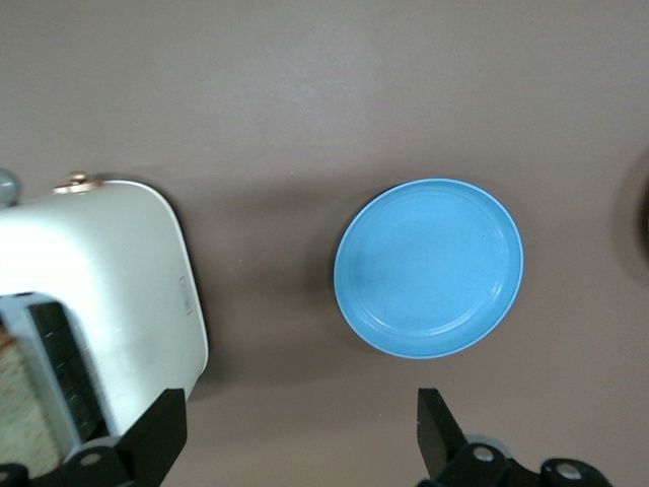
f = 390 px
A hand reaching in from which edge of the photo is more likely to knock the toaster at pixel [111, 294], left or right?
Left.
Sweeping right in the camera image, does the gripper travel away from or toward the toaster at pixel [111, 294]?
Away from.
